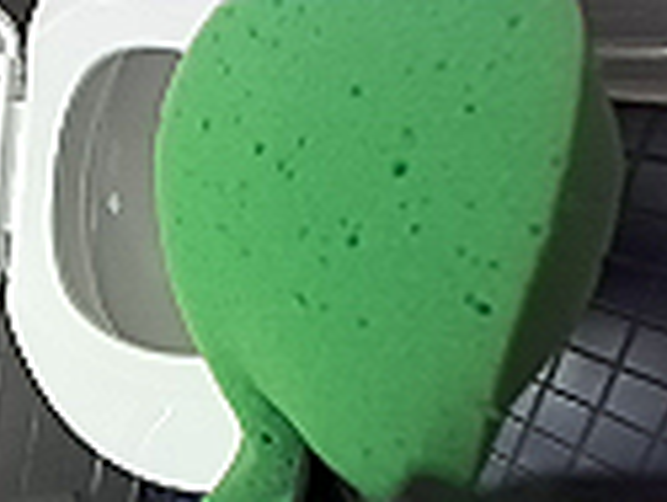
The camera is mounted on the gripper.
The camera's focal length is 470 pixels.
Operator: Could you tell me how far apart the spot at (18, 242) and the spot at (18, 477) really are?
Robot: 697 mm.
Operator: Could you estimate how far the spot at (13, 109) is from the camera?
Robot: 407 mm.
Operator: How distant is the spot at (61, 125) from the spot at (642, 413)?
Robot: 619 mm.
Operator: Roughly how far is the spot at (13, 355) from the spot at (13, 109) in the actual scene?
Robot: 558 mm.
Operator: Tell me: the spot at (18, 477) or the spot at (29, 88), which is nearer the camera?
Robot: The spot at (29, 88).
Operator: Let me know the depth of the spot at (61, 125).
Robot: 385 mm.
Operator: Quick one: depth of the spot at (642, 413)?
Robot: 499 mm.
